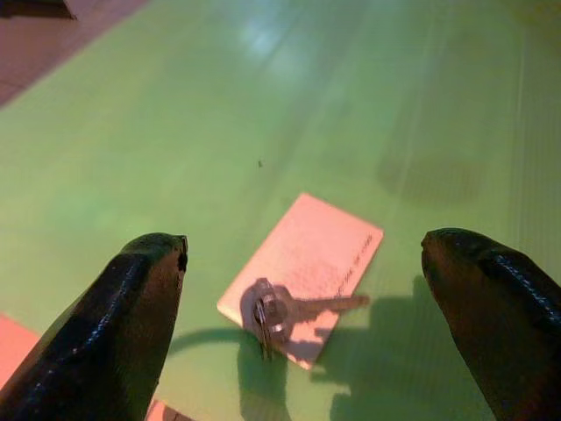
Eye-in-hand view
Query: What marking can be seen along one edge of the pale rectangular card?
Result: There is a line of small dark print along its edge.
Query: Can you measure the surface at <521, 132> to the surface at <257, 350>? In metres, please. Answer in a sentence.
Result: Taking depth into account, the surface at <521, 132> and the surface at <257, 350> are 0.208 metres apart.
Query: Compute the depth of the pink card seen at <307, 267> in camera coordinates. In metres, please. Answer in a sentence.
Result: From where the picture was taken, the pink card seen at <307, 267> is about 0.173 metres away.
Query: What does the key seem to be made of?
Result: The key seems to be made of metal.
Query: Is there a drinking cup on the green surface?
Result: No, there isn't.
Query: What is the distance between the pink card seen at <307, 267> and the key seen at <289, 309>, measured point to point? In metres, please. Answer in a sentence.
Result: The vector from the pink card seen at <307, 267> to the key seen at <289, 309> has a length of 0.022 metres.
